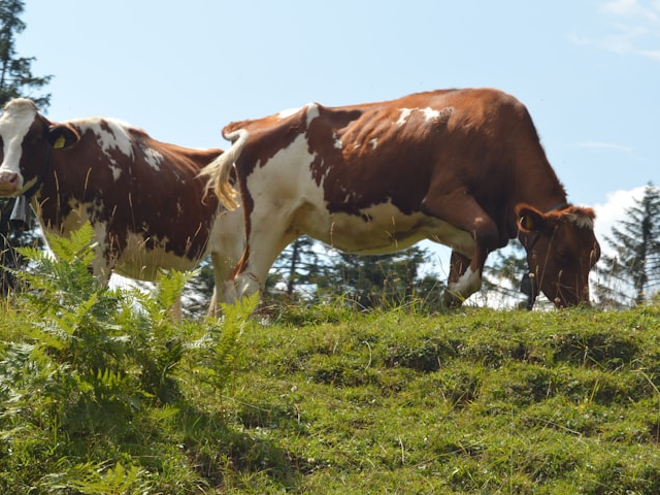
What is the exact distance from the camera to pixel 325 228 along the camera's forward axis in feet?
36.5

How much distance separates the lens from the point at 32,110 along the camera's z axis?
38.4ft

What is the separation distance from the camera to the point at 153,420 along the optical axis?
6.10 metres

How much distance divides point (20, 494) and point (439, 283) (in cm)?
583

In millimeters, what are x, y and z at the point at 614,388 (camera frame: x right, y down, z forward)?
(1970, 976, 7098)

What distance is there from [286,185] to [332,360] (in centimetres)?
410

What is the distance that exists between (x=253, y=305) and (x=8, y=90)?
27854 millimetres

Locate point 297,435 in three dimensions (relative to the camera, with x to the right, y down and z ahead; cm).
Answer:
(-20, 118, 638)

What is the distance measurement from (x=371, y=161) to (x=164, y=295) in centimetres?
492

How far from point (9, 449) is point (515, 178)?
634 cm

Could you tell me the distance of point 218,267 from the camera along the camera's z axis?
13713 millimetres

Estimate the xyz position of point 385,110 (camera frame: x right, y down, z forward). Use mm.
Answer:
(615, -1524, 11376)

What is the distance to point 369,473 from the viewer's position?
597 centimetres

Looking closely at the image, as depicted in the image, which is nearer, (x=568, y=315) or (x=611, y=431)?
(x=611, y=431)

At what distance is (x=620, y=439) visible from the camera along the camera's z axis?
6480 mm

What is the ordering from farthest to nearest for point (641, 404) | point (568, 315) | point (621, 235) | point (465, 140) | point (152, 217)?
point (621, 235) > point (152, 217) > point (465, 140) > point (568, 315) > point (641, 404)

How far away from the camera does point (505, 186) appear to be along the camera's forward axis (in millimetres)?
10446

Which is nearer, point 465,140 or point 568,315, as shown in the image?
point 568,315

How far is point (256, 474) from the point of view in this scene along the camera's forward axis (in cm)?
584

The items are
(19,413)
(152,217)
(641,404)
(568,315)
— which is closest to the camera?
(19,413)

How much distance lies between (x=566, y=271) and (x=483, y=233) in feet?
2.93

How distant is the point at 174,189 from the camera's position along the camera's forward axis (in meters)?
13.1
